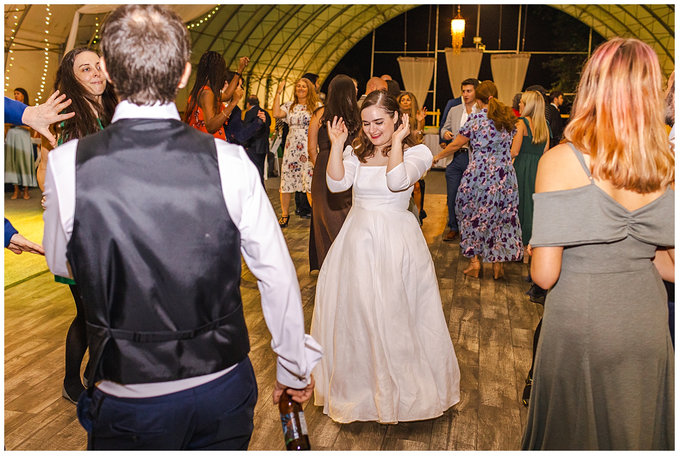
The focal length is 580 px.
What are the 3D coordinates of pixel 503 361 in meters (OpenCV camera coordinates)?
(0.89, 0.73, 3.18)

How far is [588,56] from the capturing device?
56.7ft

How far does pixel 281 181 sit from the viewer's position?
22.2ft

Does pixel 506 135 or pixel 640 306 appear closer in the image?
pixel 640 306

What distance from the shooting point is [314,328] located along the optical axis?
264 centimetres

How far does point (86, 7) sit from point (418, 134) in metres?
4.58

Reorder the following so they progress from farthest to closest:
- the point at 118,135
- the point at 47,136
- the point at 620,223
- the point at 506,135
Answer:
the point at 506,135
the point at 47,136
the point at 620,223
the point at 118,135

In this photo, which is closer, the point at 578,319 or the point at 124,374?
the point at 124,374

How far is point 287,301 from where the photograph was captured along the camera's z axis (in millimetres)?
1275

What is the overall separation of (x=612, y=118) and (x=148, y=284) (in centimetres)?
120

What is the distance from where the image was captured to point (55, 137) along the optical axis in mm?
2471

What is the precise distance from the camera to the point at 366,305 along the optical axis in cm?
245

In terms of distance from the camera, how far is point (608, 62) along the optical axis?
1.49 meters

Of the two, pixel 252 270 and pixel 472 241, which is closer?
pixel 252 270

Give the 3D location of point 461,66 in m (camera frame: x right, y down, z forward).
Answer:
(3.41, -4.52, 16.30)

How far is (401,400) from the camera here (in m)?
2.45

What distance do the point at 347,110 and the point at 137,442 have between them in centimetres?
312

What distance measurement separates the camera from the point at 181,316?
48.6 inches

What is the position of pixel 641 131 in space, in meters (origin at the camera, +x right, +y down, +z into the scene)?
(0.77, -0.25, 1.49)

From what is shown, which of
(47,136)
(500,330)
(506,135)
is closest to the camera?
(47,136)

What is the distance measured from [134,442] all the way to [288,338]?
408mm

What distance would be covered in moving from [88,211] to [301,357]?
55 cm

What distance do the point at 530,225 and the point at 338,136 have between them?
350 cm
